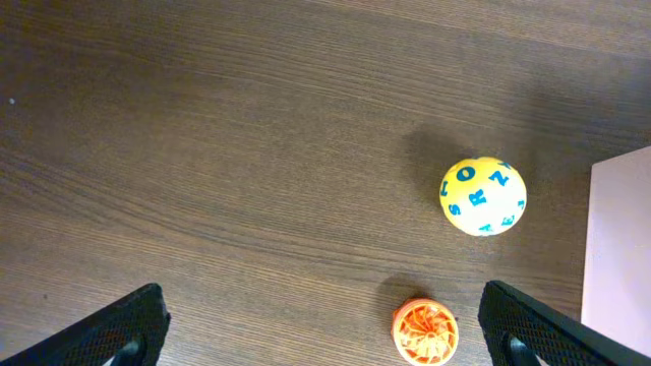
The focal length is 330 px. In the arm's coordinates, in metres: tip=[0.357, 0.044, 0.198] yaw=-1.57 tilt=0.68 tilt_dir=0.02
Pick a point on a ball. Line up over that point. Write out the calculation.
Ball: at (482, 193)
Going straight down, the gripper lands at: (329, 272)
Offset right in the image ≈ 0.116 m
Offset up in the image ≈ 0.060 m
Image right, in the arm's axes = (cos(yaw), sin(yaw)) = (cos(-1.57), sin(-1.57)) = (0.001, -1.000)
Image up, in the arm's axes = (-sin(yaw), cos(yaw)) = (1.000, 0.001)
Move = offset right · image right + offset up · image up = 0.116 · (0.001, -1.000) + 0.060 · (1.000, 0.001) = (0.060, -0.116) m
Goal = tip + move = (0.357, 0.044) + (0.060, -0.116) = (0.417, -0.072) m
Distance to move = √(0.060² + (-0.116)²) = 0.131 m
Already lined up (within 0.02 m)? 0.131 ≥ 0.02, so no
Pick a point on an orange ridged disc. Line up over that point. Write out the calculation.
Orange ridged disc: at (423, 328)
Going straight down, the gripper lands at: (329, 272)
Offset right in the image ≈ 0.076 m
Offset up in the image ≈ -0.043 m
Image right, in the arm's axes = (cos(yaw), sin(yaw)) = (cos(-1.57), sin(-1.57)) = (0.001, -1.000)
Image up, in the arm's axes = (-sin(yaw), cos(yaw)) = (1.000, 0.001)
Move = offset right · image right + offset up · image up = 0.076 · (0.001, -1.000) + (-0.043) · (1.000, 0.001) = (-0.043, -0.076) m
Goal = tip + move = (0.357, 0.044) + (-0.043, -0.076) = (0.314, -0.032) m
Distance to move = √((-0.043)² + (-0.076)²) = 0.087 m
Already lined up (within 0.02 m)? 0.087 ≥ 0.02, so no
